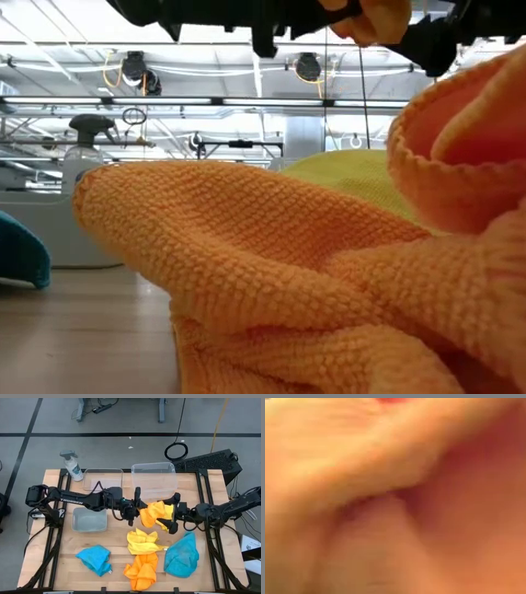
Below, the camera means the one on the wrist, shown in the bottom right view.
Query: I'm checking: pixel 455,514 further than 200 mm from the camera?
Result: No.
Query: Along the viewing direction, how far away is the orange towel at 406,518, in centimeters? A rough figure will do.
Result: Approximately 8 cm.
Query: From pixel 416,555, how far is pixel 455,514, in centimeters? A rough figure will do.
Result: Roughly 1 cm.
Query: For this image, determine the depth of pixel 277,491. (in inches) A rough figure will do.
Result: Depth: 3 in.
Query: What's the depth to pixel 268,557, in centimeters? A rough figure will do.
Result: Close to 7 cm.
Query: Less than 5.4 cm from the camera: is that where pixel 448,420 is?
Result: No.
